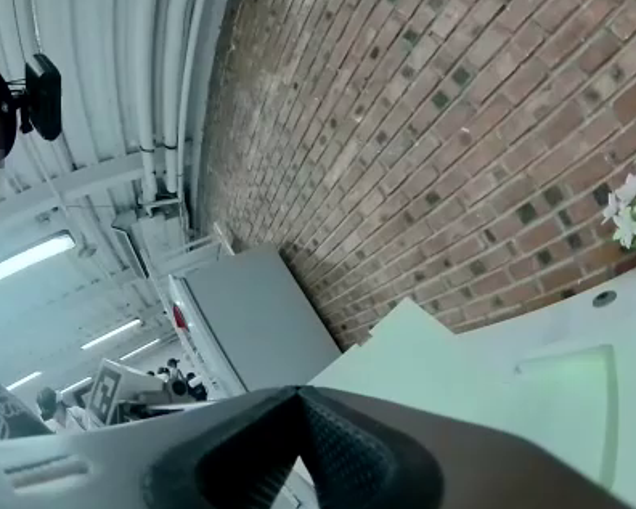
Query: Tell me the distance from the camera to the point at x=124, y=265. (in cm)
Result: It's roughly 279.0cm from the lens.
Query: Camera-to-point at x=251, y=188 range? (in cm)
Result: It's roughly 137.5cm from the lens.
Query: what depth is the point at x=264, y=101 at
(in cm)
Result: The depth is 101.6cm.
Query: Distance of the point at x=291, y=161 relative to the point at x=244, y=302? (in cm)
Result: About 67.3cm.
Query: Am I right that the point at x=448, y=118 is closer to the camera than the point at x=244, y=302, or not?
Result: Yes.
